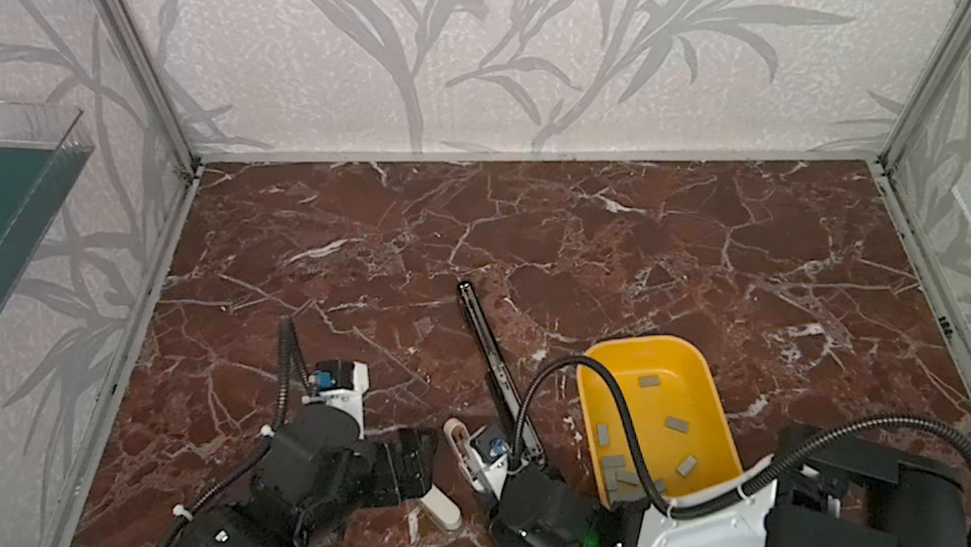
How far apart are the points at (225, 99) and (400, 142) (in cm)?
28.6
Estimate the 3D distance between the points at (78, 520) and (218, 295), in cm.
32.6
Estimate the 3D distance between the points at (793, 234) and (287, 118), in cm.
83.2
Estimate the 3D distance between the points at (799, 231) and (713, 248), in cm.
14.5
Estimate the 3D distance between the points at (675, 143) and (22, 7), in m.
0.955
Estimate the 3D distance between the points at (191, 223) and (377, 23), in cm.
43.2
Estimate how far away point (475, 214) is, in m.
1.170
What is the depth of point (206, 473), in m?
0.903
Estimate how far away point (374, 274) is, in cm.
108.9
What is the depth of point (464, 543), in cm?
85.1
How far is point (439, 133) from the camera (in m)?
1.248
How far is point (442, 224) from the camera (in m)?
1.151
